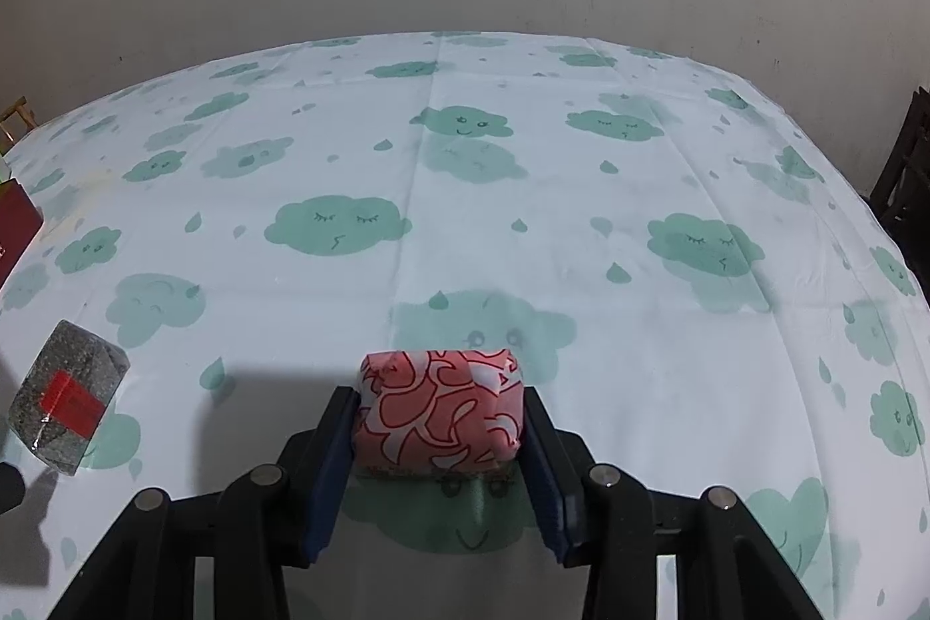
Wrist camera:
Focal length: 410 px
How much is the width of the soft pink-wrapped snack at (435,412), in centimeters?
4.3 cm
